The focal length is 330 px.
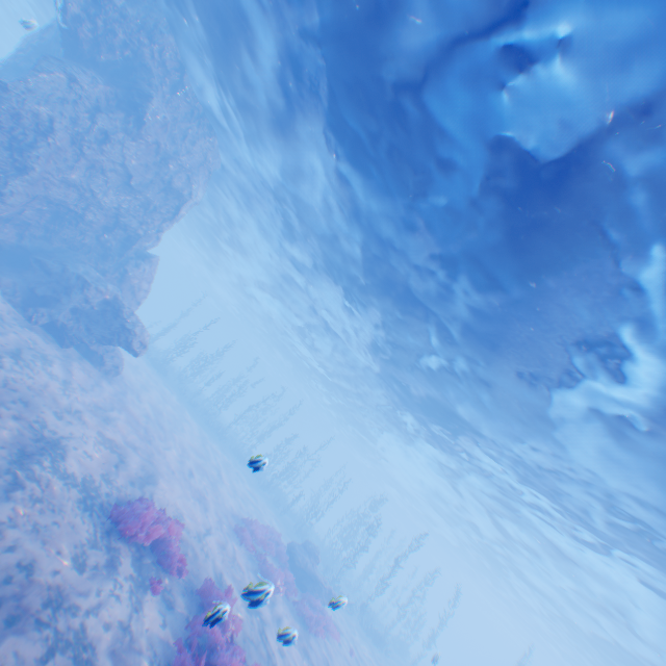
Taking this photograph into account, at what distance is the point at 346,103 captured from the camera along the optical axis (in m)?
10.7

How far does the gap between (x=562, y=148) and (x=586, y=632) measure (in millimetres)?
39926

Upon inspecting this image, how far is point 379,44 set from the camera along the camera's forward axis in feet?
28.4

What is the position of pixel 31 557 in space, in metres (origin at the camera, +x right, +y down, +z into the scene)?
(-5.36, 3.99, 5.92)

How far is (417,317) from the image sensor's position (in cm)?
1591

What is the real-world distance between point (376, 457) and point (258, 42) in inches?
1922

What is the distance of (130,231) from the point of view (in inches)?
708

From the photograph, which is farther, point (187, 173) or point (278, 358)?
point (278, 358)

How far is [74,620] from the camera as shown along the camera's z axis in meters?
5.69

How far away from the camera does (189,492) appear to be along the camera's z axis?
14.8 metres

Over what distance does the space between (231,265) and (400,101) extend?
32556mm

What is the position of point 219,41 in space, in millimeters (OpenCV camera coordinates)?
(-4625, -11847, 13516)

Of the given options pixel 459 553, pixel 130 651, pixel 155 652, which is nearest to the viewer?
pixel 130 651

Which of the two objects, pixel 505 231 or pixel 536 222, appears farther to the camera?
pixel 505 231

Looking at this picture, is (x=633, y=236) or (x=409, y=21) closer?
(x=633, y=236)

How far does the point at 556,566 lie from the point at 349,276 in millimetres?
25281

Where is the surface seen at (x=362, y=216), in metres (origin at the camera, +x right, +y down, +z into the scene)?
(1.25, -4.87, 13.98)

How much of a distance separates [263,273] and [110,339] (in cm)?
1674

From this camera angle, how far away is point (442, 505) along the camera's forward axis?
37.7 m

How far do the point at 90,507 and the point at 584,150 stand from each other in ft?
45.7

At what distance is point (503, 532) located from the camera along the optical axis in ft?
90.5

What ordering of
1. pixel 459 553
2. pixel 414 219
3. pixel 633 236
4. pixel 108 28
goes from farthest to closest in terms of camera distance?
pixel 459 553
pixel 108 28
pixel 414 219
pixel 633 236

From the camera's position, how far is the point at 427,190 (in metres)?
10.6
